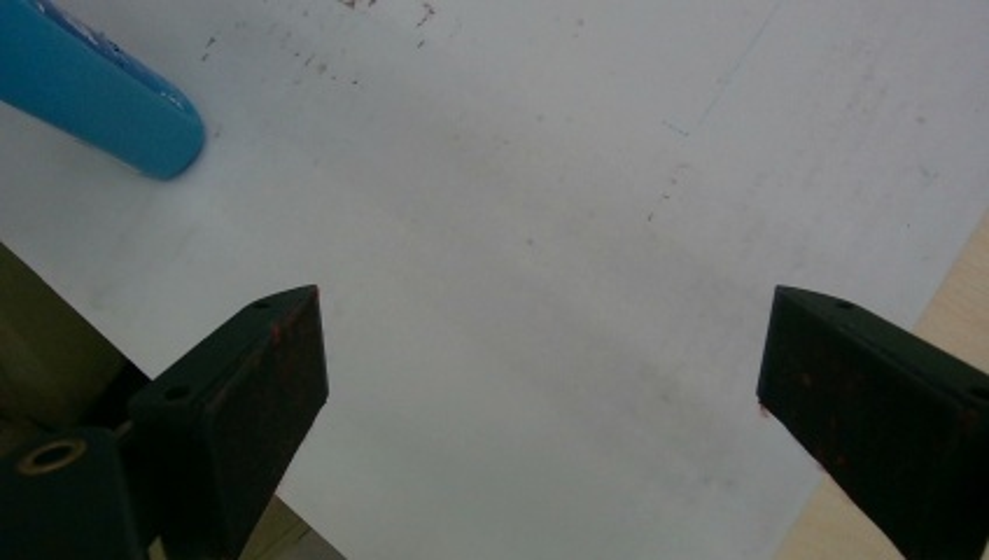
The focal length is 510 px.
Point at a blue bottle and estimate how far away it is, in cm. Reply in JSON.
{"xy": [73, 80], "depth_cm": 23.2}
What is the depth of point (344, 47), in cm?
30.3
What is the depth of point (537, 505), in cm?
23.3
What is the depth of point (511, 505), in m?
0.234
